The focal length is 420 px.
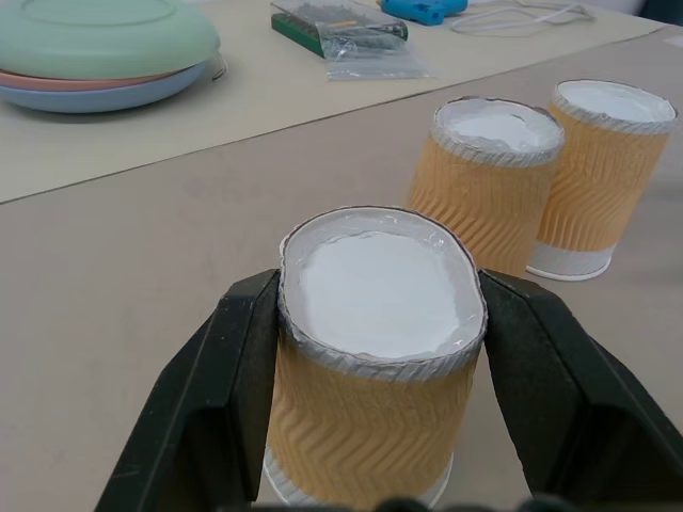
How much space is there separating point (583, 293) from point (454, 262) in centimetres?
14.0

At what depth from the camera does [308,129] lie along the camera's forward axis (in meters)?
0.331

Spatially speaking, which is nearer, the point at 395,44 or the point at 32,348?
the point at 32,348

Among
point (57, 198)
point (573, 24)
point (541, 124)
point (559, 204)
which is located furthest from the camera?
point (573, 24)

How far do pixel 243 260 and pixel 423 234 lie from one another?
5.02 inches

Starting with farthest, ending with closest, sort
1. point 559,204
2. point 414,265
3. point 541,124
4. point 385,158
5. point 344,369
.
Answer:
1. point 385,158
2. point 559,204
3. point 541,124
4. point 414,265
5. point 344,369

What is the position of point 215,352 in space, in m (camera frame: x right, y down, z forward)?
(-0.020, 0.015, 0.067)

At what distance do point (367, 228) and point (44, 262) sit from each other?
0.185 metres

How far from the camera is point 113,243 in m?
0.224

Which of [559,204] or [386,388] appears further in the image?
[559,204]

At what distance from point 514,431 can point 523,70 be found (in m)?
0.475

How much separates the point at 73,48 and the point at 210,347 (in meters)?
0.334

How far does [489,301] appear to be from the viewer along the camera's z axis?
0.099m

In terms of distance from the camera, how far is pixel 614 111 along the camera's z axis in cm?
18.4

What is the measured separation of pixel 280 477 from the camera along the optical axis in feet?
0.393

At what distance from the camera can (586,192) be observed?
0.650 ft

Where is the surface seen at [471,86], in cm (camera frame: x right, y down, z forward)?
(12.8, -17.0, 41.6)

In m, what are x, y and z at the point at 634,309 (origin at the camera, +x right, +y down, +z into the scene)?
(0.143, 0.026, 0.204)

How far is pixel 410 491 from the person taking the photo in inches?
4.19

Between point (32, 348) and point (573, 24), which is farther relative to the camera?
point (573, 24)

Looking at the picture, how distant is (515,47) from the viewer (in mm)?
521

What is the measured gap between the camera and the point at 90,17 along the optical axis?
0.326 m

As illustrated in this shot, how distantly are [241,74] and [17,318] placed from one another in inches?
12.12
